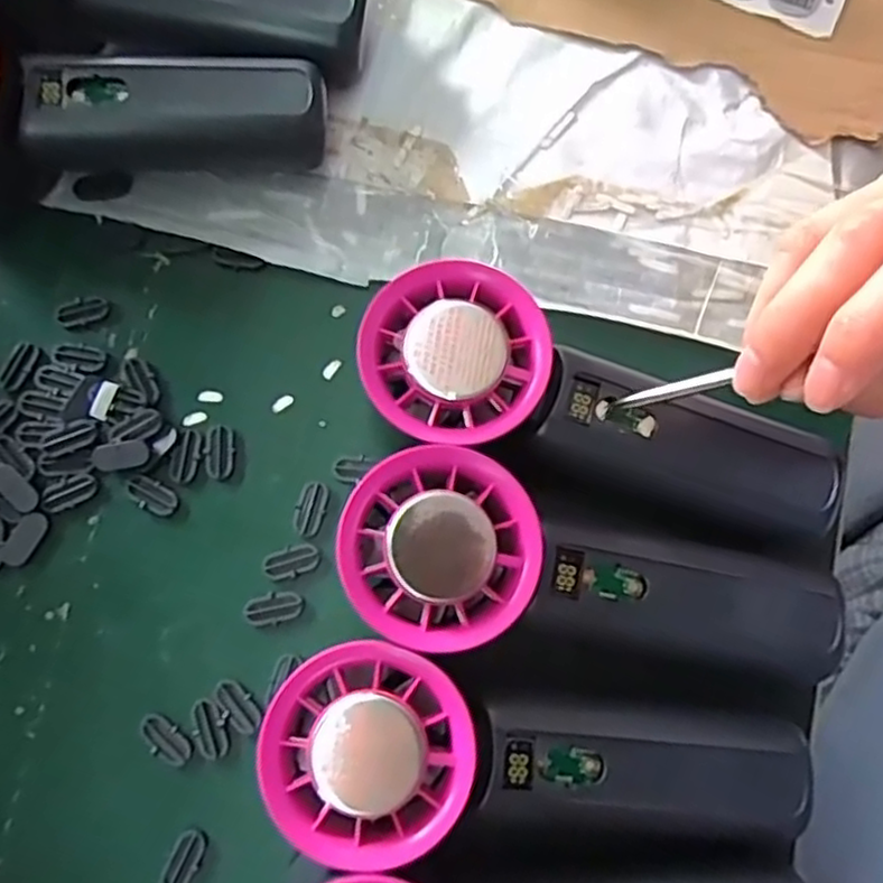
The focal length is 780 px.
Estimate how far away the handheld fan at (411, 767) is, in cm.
23.2
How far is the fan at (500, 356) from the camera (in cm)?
25.3
